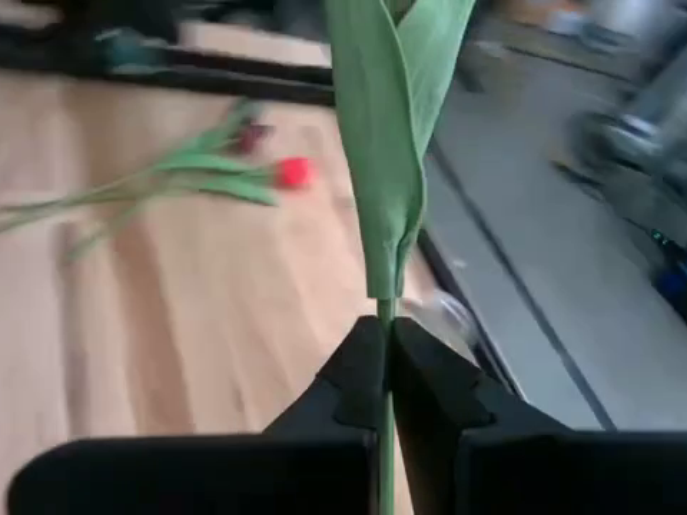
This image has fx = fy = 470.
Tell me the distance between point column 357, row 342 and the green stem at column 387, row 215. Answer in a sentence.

It comes to 1.2 inches.

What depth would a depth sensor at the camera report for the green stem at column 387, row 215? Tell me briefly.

Approximately 4.1 inches.

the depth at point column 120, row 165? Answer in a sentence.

I'd say 20.2 inches.

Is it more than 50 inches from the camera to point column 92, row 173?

no

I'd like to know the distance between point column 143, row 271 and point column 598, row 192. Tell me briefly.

Close to 125.4 inches.

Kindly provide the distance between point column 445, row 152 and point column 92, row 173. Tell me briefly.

~92.2 inches

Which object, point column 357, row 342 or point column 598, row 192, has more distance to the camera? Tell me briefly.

Point column 598, row 192, I'd say.

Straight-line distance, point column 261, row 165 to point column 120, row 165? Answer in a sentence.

It comes to 6.5 inches.

